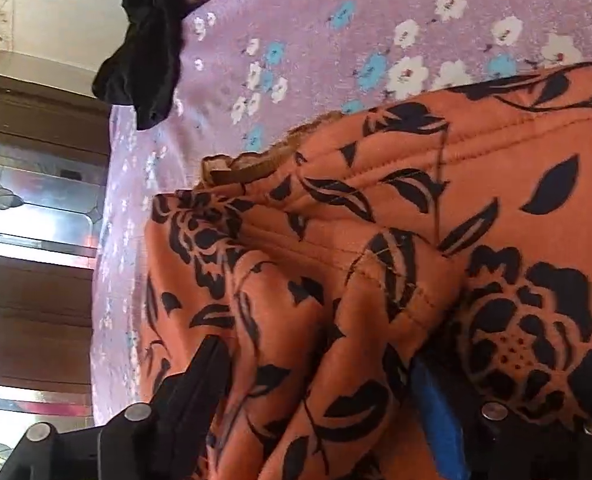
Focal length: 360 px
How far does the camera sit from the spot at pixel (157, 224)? about 17.2 centimetres
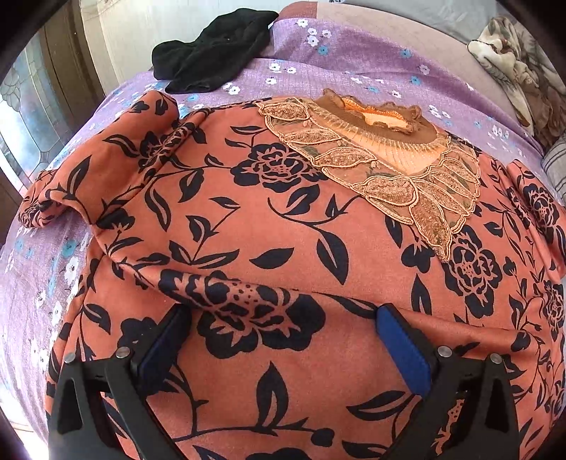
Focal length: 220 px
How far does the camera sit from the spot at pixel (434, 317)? about 10.2 centimetres
